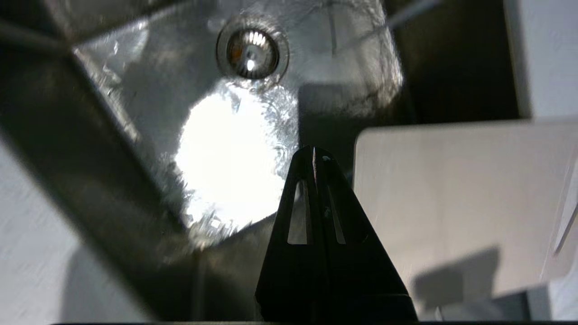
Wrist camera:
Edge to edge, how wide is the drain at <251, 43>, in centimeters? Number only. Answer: 11
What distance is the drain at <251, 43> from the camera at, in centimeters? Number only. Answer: 45
